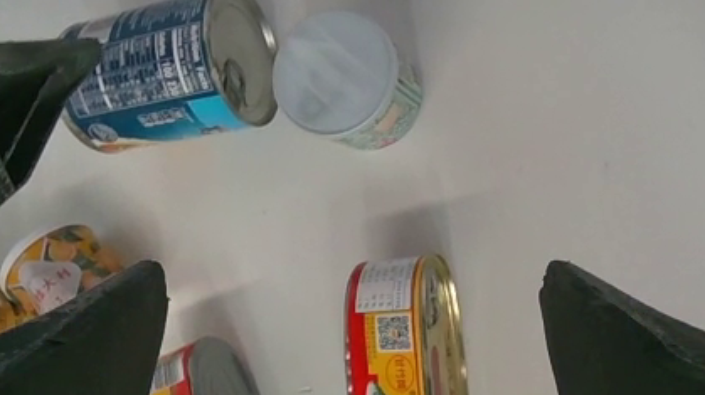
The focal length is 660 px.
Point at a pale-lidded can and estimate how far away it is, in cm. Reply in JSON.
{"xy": [54, 264], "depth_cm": 40.7}
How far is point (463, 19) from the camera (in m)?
0.392
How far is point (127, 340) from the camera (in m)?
0.124
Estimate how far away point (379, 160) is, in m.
0.403
